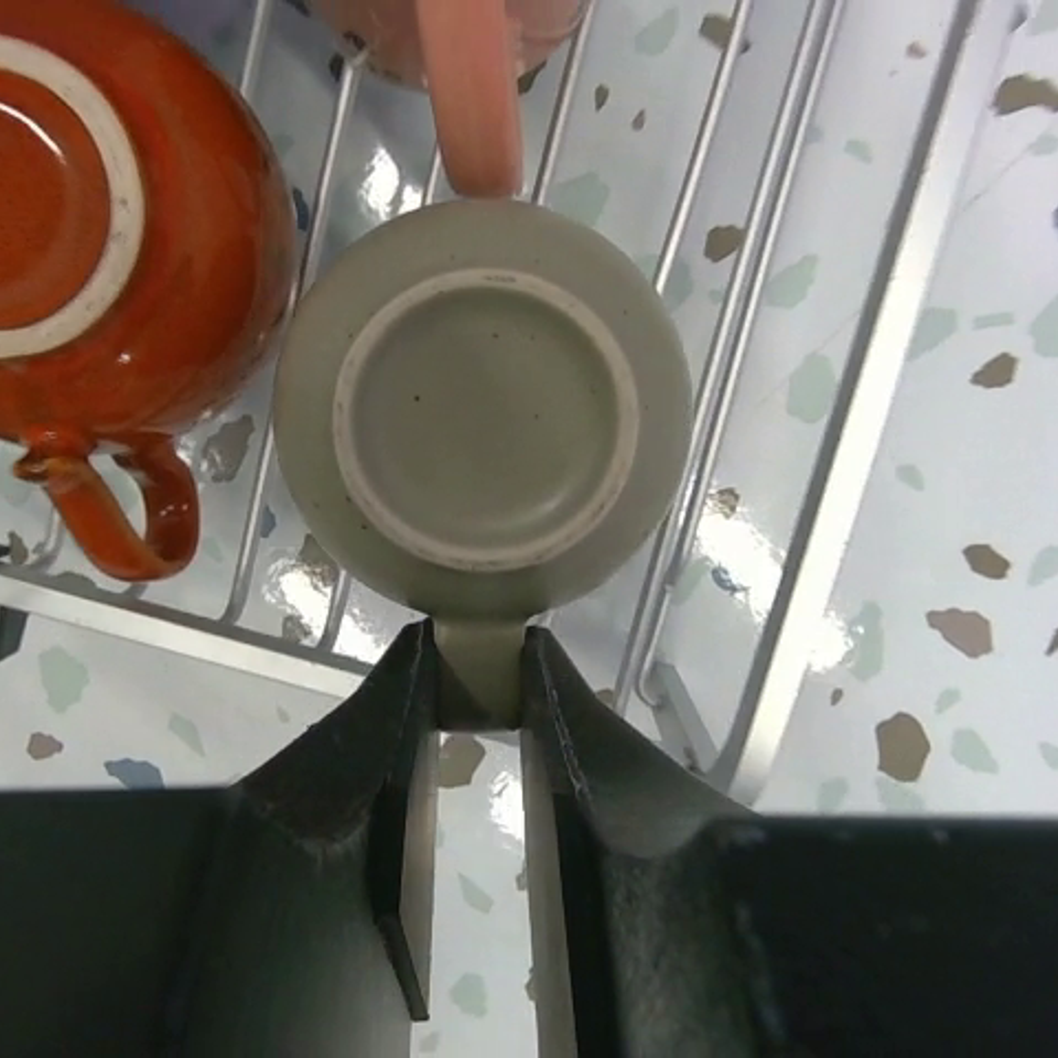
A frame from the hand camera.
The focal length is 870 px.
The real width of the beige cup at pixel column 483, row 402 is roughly 59 mm.
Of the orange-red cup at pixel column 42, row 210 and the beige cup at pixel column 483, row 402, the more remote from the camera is the orange-red cup.
